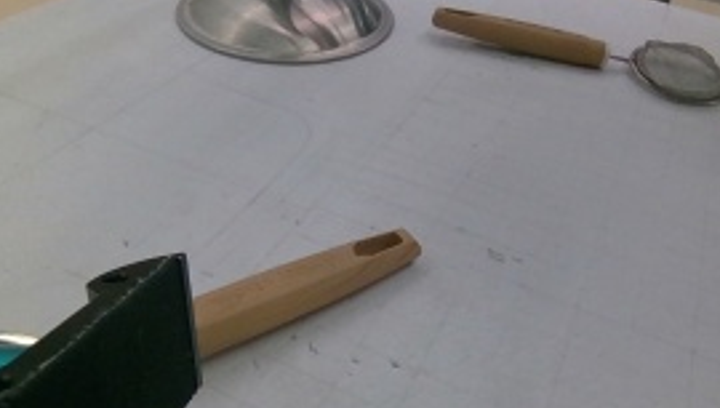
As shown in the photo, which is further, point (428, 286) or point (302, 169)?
point (302, 169)

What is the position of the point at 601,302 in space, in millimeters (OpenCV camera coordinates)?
(103, 42, 235)

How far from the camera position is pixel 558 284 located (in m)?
0.242

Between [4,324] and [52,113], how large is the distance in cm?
14.0

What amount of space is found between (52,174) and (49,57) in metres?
0.114

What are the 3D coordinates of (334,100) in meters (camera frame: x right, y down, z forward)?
(-0.014, -0.060, 0.346)

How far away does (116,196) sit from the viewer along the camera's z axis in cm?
27.2

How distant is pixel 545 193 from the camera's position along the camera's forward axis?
0.290 m

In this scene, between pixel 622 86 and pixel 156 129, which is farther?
pixel 622 86

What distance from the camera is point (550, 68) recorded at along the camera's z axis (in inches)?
15.61

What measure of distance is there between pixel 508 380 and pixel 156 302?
15.7cm

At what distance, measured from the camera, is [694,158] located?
323 millimetres

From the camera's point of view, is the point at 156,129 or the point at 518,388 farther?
the point at 156,129

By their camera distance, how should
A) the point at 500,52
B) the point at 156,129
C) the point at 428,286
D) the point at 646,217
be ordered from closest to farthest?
the point at 428,286
the point at 646,217
the point at 156,129
the point at 500,52

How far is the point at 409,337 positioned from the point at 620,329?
0.286 ft

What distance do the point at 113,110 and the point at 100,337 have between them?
28.0 centimetres

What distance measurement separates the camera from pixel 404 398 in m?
0.197

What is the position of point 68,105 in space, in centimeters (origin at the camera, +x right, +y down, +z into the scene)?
(-15.2, -5.1, 32.5)

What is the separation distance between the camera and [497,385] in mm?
203

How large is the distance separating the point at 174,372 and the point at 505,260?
19.0cm

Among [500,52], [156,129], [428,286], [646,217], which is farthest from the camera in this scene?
[500,52]

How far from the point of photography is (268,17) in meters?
0.409

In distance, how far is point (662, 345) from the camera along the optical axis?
0.719 feet
